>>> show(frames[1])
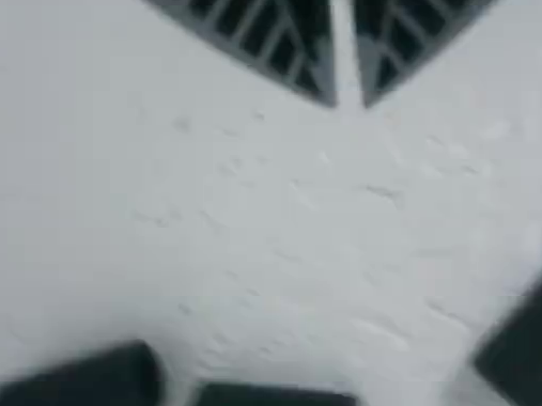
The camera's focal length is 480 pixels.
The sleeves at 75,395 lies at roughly 20.4 cm from the camera.
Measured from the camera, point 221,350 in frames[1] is 22.0 cm away.
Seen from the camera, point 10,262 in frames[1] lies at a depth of 21.9 cm.
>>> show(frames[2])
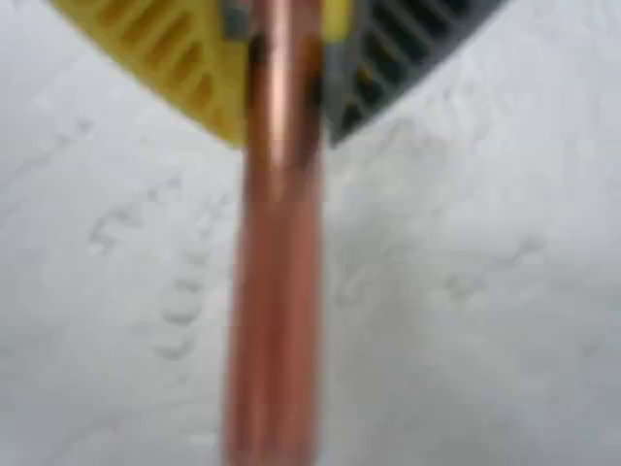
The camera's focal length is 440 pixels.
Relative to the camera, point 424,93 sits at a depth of 14.7 cm.
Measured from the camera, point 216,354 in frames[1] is 22.0 cm away.
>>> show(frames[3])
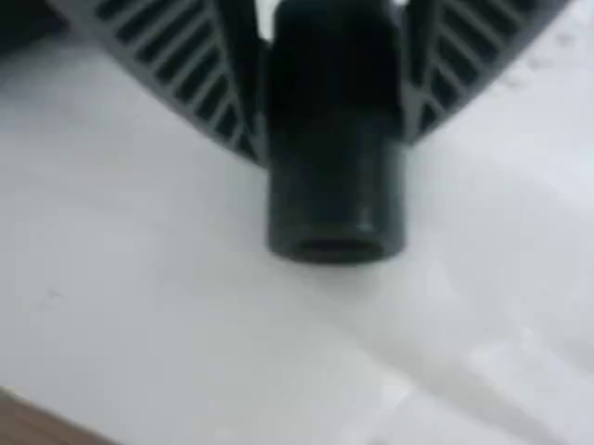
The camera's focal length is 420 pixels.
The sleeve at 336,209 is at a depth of 9.7 cm.
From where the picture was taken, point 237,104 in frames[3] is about 10.3 cm away.
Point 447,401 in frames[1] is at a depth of 22.1 cm.
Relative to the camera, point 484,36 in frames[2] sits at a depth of 14.0 cm.
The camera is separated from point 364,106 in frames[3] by 10.1 cm.
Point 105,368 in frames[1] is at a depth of 20.4 cm.
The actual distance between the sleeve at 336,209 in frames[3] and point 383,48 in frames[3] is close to 4.3 cm.
